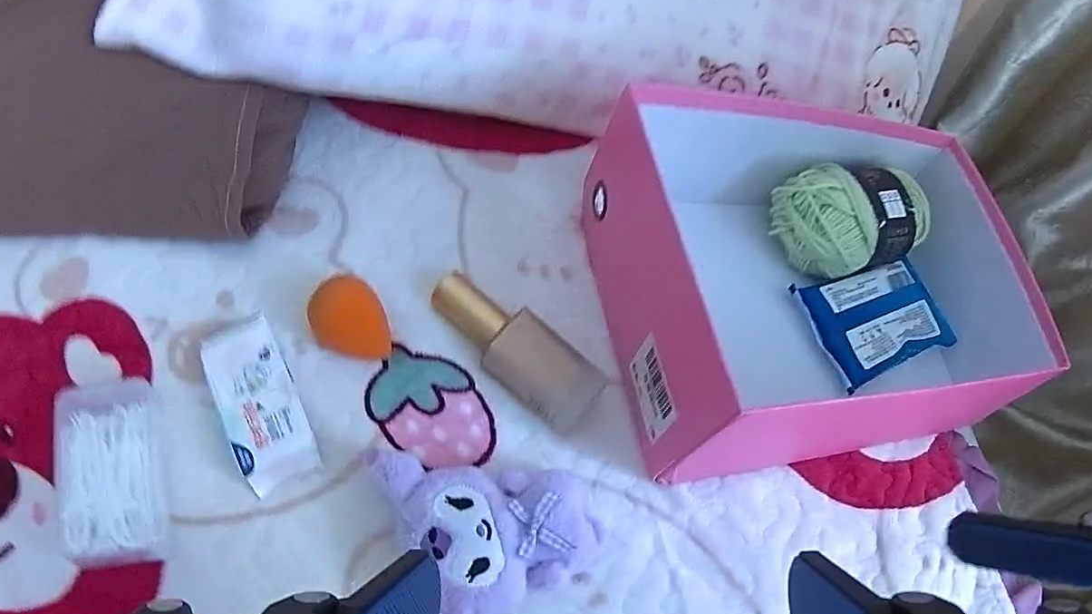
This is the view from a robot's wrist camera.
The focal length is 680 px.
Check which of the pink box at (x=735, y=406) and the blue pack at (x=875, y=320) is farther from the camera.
The blue pack.

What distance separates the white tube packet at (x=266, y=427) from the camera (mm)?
306 mm.

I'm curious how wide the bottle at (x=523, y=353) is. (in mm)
40 mm.

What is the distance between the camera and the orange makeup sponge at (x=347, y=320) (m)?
0.332 m.

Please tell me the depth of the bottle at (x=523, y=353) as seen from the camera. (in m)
0.361 m.

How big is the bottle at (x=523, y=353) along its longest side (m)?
0.109 m.

